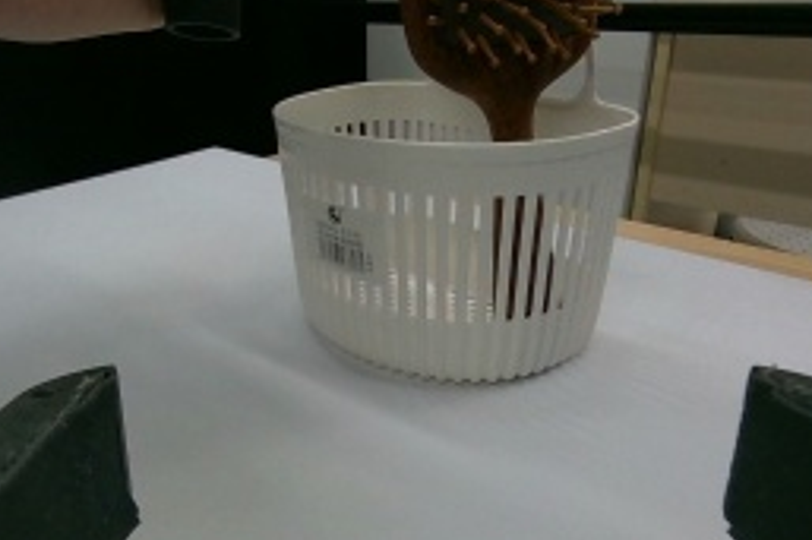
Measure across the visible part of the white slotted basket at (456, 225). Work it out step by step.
Actual size: about 13.6 cm
Edges: (292, 239), (614, 221)
Size in pixels = sqrt((614 - 292)^2 + (239 - 221)^2) = 323 px
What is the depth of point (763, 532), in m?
0.089
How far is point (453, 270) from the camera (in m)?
0.262
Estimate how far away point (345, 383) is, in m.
0.296
